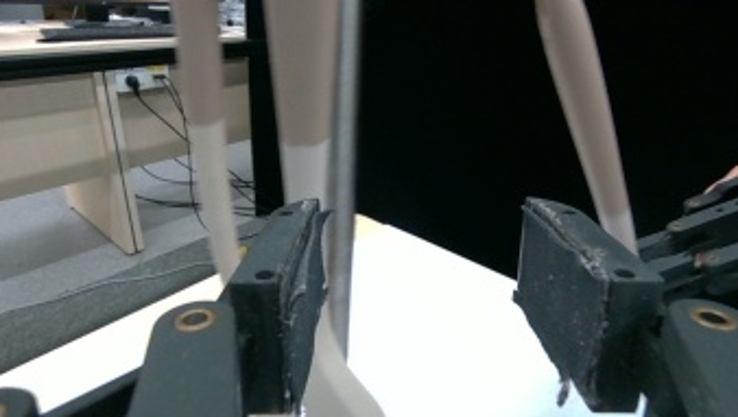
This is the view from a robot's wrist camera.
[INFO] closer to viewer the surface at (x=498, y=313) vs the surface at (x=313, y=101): surface at (x=313, y=101)
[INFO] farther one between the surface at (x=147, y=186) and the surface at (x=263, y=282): surface at (x=147, y=186)
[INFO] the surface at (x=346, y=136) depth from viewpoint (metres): 0.194
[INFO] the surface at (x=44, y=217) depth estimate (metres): 1.863
